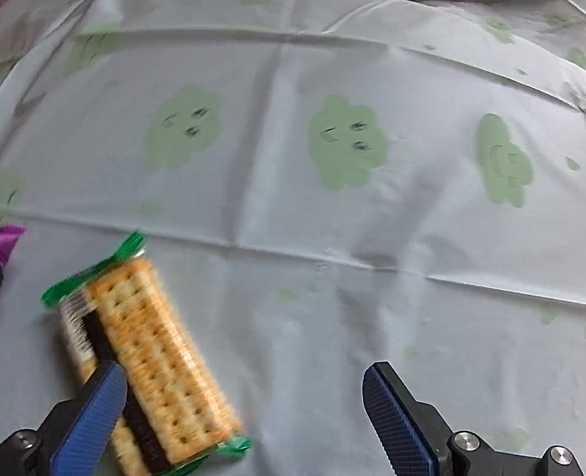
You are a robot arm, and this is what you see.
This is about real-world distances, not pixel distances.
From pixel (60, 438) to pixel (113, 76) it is 24.0 cm.
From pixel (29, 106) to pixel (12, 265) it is 13.9 cm.
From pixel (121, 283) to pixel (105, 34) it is 23.1 cm.
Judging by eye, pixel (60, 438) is 6.2 cm from the camera.
